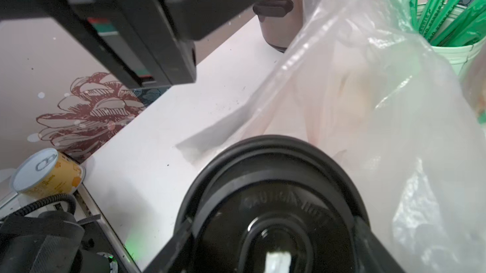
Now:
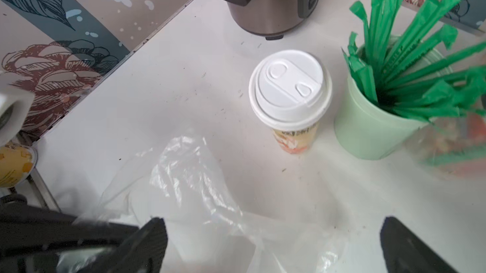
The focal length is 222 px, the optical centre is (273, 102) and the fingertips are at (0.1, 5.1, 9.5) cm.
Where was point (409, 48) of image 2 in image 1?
[436, 11]
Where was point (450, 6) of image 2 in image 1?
out of view
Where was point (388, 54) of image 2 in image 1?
[418, 21]
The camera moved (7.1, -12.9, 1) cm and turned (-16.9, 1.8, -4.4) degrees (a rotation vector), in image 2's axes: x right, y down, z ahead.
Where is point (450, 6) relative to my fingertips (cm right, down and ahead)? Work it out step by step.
Match in image 1: out of view, so can't triangulate
Depth ≈ 22.7 cm
Right of the camera ≈ 18.2 cm
Down from the camera ≈ -9.1 cm
From the fingertips = (right, down, depth) - fingertips = (18.2, -9.1, 22.7) - (0.1, 5.1, 9.5) = (18.1, -14.2, 13.2) cm
Is that point where the fingertips would close? no
